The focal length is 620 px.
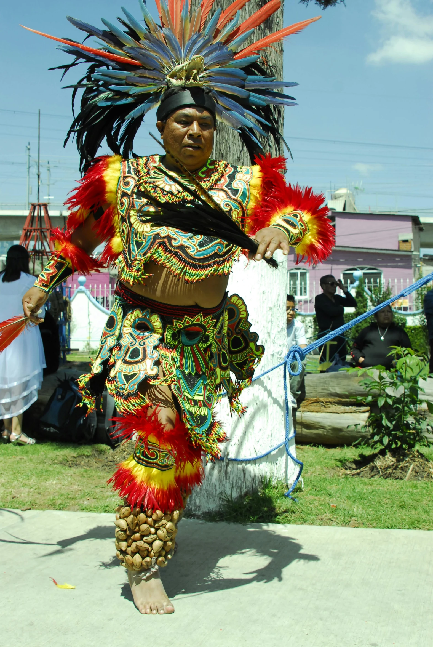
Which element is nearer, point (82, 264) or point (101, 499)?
point (82, 264)

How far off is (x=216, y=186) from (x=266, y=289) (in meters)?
1.42

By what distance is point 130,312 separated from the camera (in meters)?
2.83

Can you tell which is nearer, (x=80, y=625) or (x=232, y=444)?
(x=80, y=625)

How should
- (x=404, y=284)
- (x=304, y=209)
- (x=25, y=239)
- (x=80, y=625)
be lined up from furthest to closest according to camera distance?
(x=404, y=284) → (x=25, y=239) → (x=304, y=209) → (x=80, y=625)

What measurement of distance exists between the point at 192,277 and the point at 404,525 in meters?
2.15

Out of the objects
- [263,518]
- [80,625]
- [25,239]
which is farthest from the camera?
[25,239]

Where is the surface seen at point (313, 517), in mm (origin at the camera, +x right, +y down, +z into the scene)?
(616, 1224, 3885)

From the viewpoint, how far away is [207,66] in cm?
288

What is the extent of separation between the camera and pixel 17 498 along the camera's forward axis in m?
4.42

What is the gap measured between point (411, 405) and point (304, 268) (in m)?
26.5

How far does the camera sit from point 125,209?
9.27 ft

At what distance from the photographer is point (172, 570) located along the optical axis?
9.96 feet

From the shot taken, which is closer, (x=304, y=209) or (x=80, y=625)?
(x=80, y=625)

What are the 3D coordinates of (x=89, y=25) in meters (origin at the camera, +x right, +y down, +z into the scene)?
(-0.61, -1.44, 2.97)

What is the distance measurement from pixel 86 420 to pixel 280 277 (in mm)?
3047

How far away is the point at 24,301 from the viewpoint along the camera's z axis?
296cm

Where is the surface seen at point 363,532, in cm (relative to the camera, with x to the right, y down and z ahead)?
(83, 119, 349)

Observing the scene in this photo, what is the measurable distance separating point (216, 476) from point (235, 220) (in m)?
1.79

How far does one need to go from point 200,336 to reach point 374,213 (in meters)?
33.8

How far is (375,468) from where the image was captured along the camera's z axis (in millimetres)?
5027

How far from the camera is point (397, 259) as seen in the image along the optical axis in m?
31.2

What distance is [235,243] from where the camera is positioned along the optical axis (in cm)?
241
